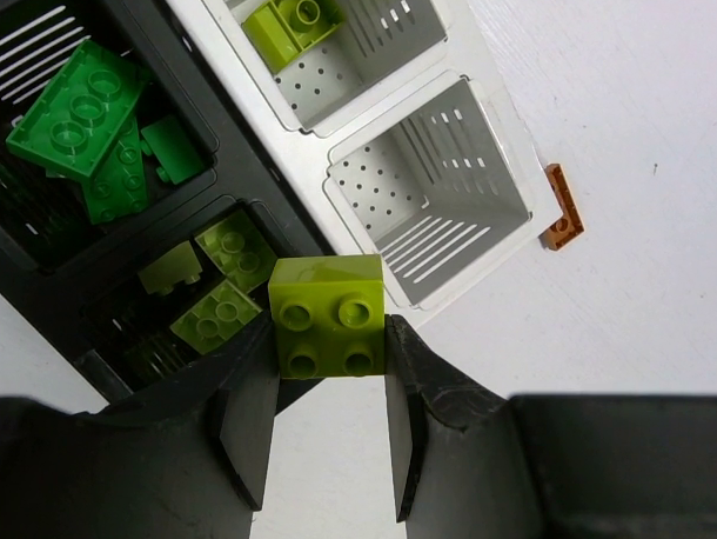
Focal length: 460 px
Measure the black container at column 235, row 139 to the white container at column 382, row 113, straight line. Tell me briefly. Estimated: 6.1 cm.
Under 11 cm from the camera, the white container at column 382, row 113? No.
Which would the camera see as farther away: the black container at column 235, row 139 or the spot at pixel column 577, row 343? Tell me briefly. The spot at pixel column 577, row 343.
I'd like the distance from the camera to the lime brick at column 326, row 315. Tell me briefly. I'd say 13.5 cm.
